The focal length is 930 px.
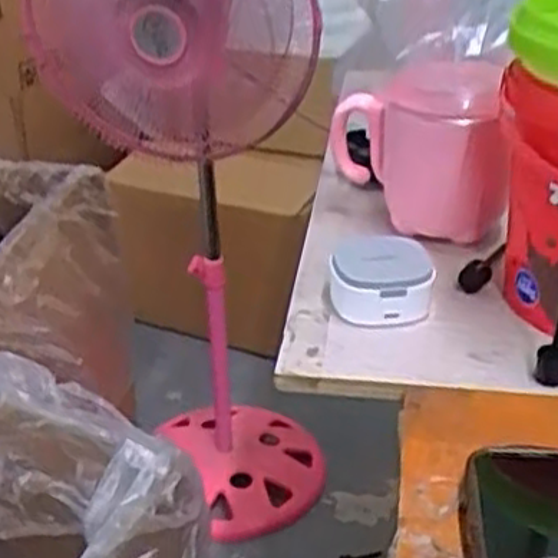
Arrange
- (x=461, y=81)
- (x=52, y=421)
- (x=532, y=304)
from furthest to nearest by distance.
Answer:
(x=52, y=421) > (x=461, y=81) > (x=532, y=304)

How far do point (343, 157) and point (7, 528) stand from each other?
0.47 m

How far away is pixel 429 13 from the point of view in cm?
63.1

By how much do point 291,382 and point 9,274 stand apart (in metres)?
0.77

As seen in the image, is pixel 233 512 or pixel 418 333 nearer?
pixel 418 333

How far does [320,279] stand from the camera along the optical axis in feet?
1.79

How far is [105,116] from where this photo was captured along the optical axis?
1137 millimetres

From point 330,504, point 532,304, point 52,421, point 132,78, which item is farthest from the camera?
point 330,504

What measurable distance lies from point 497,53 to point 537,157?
0.15 metres

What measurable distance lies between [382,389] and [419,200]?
0.512ft

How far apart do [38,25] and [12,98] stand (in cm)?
69.2

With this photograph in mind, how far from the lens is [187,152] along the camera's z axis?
1.15 m

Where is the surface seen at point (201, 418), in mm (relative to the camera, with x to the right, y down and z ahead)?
(-124, 224, 1475)

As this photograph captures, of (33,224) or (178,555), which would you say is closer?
(178,555)

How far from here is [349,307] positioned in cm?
50.1

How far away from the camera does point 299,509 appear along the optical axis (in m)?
1.36

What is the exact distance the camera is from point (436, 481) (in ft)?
1.28

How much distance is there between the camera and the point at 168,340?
1.76 metres

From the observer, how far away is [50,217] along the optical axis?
4.115 feet

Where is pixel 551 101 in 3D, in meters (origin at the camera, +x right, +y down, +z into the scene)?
(0.121, -0.079, 0.432)

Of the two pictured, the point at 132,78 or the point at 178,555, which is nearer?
the point at 178,555

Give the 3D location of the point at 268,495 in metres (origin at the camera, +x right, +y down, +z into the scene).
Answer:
(-0.015, 0.327, 1.385)

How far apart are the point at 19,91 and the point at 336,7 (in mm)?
627
